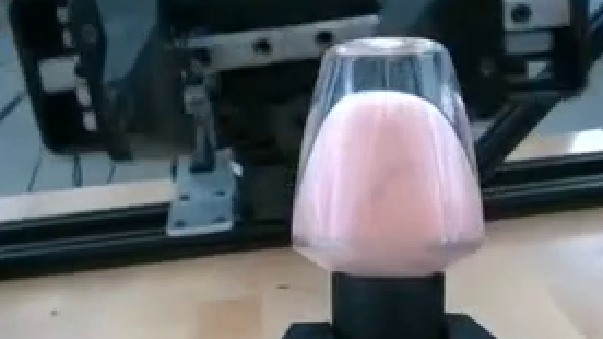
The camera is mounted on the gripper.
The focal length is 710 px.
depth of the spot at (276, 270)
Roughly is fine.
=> 52 centimeters
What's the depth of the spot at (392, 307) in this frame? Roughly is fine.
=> 9 centimeters
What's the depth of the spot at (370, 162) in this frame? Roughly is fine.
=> 9 centimeters
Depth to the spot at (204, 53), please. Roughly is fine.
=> 23 centimeters
